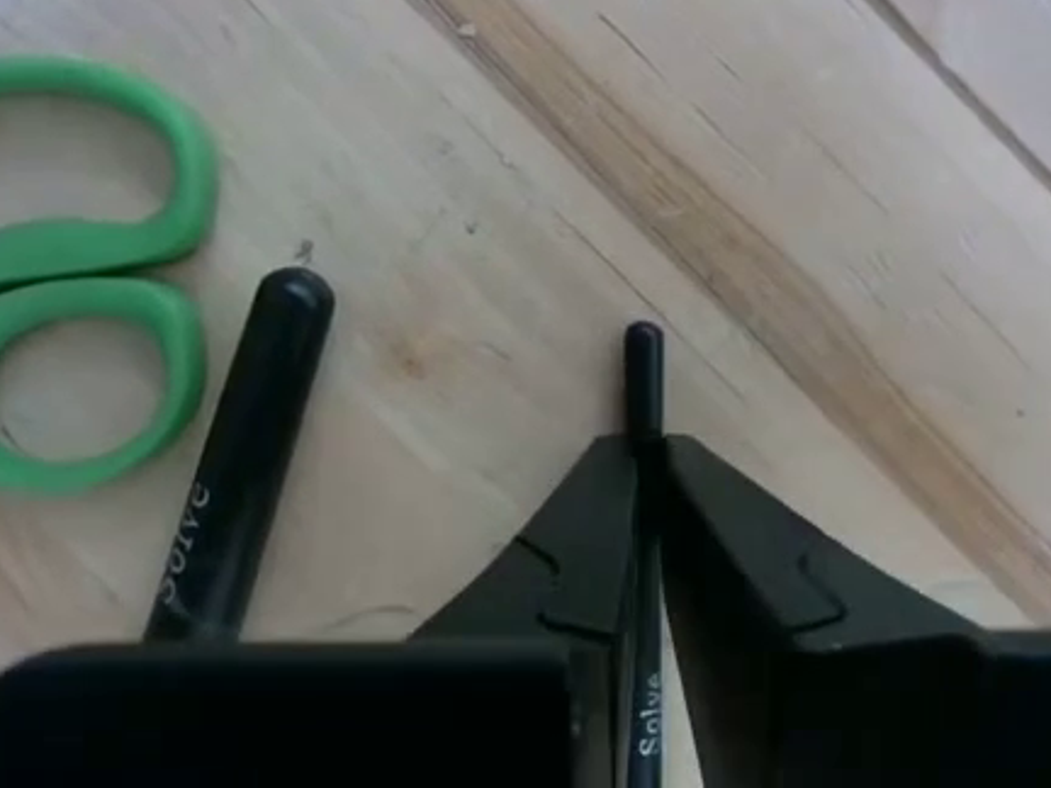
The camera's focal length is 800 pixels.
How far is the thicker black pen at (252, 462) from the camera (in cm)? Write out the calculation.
Physical size ~ 1.0 cm
Edge pixels: (204, 447), (286, 473)
Size in pixels = sqrt((286 - 204)**2 + (473 - 447)**2) = 86 px
Depth = focal length * physical size / size in pixels = 800 * 1.0 / 86 = 9.3 cm
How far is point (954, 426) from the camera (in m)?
0.107
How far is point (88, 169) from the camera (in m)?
0.101
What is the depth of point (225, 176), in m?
0.102
